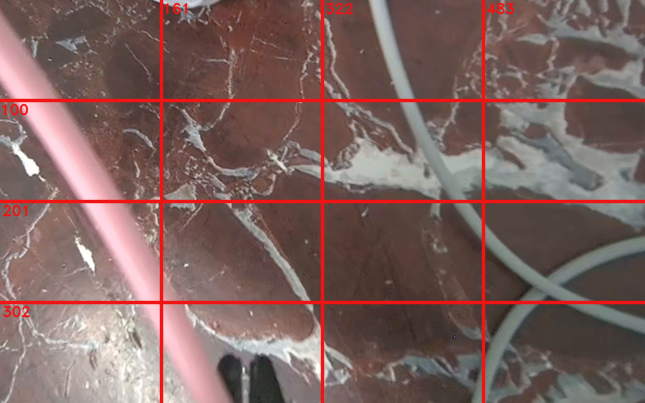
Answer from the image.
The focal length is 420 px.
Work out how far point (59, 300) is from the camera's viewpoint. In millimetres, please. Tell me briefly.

Point (59, 300) is at a depth of 170 mm.

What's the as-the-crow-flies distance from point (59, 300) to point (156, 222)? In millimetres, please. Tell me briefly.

The 3D distance between point (59, 300) and point (156, 222) comes to 54 mm.

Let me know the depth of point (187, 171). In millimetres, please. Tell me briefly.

Measured from the camera, point (187, 171) is 167 mm away.

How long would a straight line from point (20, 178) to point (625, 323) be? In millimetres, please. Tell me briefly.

The distance from point (20, 178) to point (625, 323) is 231 mm.

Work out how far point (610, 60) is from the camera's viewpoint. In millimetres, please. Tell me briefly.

From where the picture was taken, point (610, 60) is about 155 mm away.

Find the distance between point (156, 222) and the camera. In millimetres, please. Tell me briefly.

The range from the camera to point (156, 222) is 167 mm.

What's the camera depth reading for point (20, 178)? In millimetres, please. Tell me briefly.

Relative to the camera, point (20, 178) sits at a depth of 175 mm.

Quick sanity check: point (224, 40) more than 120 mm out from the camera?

yes

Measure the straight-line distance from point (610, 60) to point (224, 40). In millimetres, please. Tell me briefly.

The vector from point (610, 60) to point (224, 40) has a length of 136 mm.

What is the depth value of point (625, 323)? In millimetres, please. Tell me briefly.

The depth of point (625, 323) is 148 mm.

